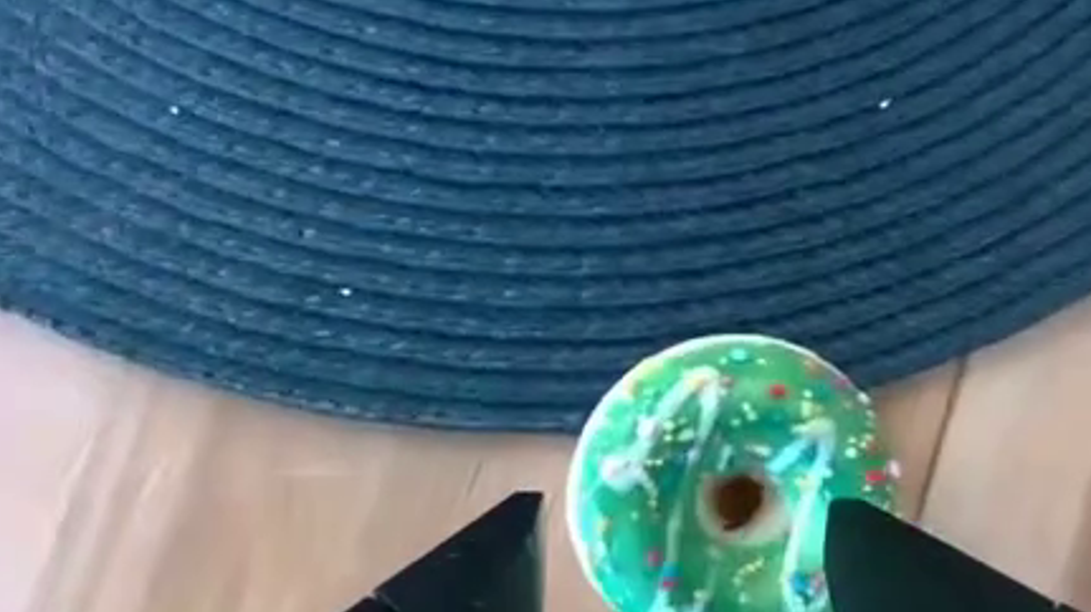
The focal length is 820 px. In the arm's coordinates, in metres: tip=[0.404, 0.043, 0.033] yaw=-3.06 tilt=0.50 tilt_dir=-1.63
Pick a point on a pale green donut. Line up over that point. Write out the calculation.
Pale green donut: pixel (727, 441)
Going straight down, the gripper lands at: (698, 537)
Offset right in the picture ≈ 0.004 m
Offset up in the picture ≈ 0.014 m
Picture right, in the arm's axes = (cos(yaw), sin(yaw)) = (cos(-3.06), sin(-3.06)) = (-0.997, -0.082)
Picture up, in the arm's axes = (-sin(yaw), cos(yaw)) = (0.082, -0.997)
Move = offset right · picture right + offset up · picture up = 0.004 · (-0.997, -0.082) + 0.014 · (0.082, -0.997) = (-0.003, -0.014) m
New position = tip + move = (0.404, 0.043) + (-0.003, -0.014) = (0.401, 0.029) m
Length of the move = √((-0.003)² + (-0.014)²) = 0.014 m
Lined up before the move (within 0.02 m)? 0.014 < 0.02, so yes
